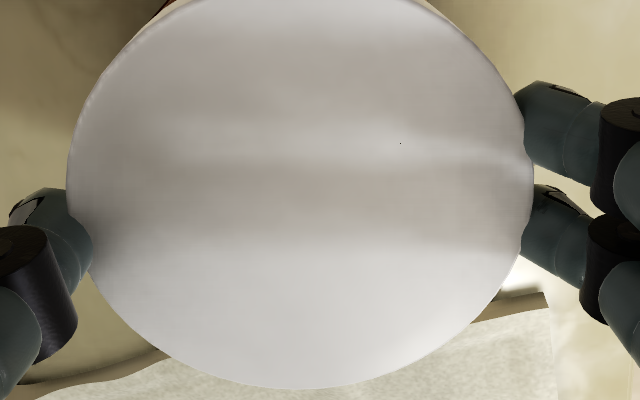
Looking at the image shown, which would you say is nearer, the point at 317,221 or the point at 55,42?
the point at 317,221

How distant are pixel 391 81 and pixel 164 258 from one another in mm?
57

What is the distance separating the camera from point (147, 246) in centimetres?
12.2

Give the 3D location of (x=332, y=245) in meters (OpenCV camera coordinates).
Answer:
(0.003, 0.009, 0.124)

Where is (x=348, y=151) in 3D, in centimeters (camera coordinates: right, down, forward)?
(0.5, -0.9, 11.5)

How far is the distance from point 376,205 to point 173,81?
1.76 inches

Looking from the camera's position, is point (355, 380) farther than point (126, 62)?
Yes

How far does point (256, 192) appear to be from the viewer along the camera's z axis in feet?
0.386

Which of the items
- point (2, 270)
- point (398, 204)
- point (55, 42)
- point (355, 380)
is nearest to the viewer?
point (2, 270)

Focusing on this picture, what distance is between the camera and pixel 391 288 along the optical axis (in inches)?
5.12

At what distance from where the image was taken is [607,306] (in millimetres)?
105

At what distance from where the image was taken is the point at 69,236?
4.52 inches

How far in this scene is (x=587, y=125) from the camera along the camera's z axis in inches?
4.10

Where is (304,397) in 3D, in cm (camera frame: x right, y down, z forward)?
(-0.8, 10.4, 32.1)

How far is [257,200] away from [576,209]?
64 mm

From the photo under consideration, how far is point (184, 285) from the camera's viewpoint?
127mm

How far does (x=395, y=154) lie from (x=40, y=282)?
6.6 cm

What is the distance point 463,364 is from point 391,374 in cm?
3.6

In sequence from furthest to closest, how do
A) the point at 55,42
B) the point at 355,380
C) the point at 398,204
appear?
the point at 55,42 > the point at 355,380 > the point at 398,204

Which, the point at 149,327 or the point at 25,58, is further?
the point at 25,58

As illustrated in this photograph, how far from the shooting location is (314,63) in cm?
10.6

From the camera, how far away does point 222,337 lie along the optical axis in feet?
0.440
